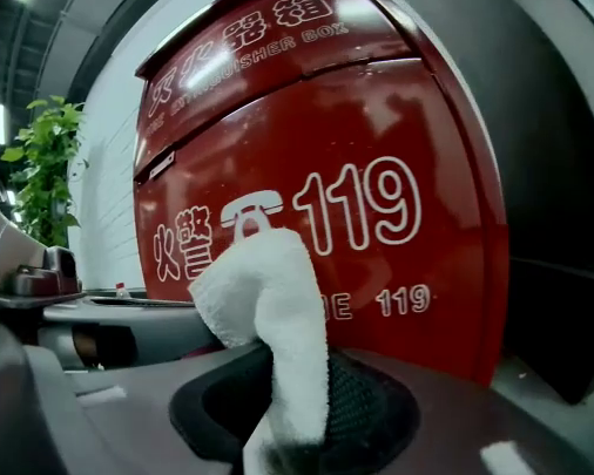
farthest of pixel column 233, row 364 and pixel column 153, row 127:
pixel column 153, row 127
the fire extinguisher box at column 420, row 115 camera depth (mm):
83
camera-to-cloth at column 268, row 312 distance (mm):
79
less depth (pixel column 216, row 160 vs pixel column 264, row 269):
pixel column 264, row 269
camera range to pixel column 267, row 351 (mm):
76
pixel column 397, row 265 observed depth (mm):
89
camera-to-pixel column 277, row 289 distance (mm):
81
